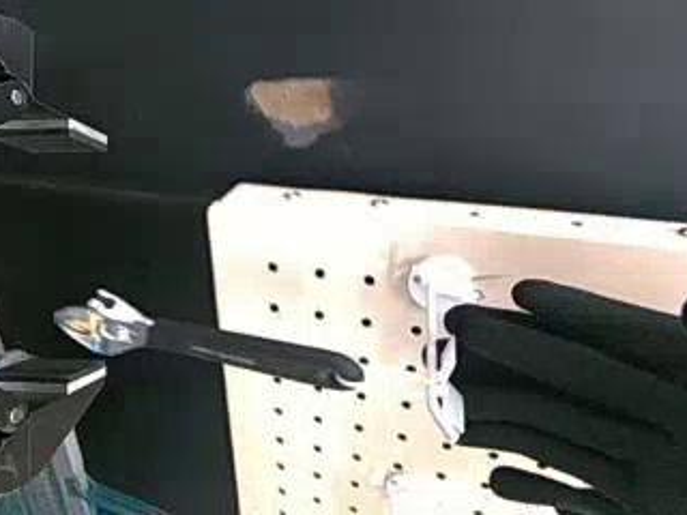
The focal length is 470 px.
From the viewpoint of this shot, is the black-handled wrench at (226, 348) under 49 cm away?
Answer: yes
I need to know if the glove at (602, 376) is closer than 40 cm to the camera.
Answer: yes
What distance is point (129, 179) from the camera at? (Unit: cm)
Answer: 33.5 cm
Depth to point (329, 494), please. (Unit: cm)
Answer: 35.6 cm
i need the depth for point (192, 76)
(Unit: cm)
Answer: 29.4 cm
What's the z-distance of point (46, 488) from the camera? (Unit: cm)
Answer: 36.4 cm
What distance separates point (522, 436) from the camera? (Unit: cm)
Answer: 19.9 cm
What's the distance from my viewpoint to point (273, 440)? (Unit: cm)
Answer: 34.3 cm
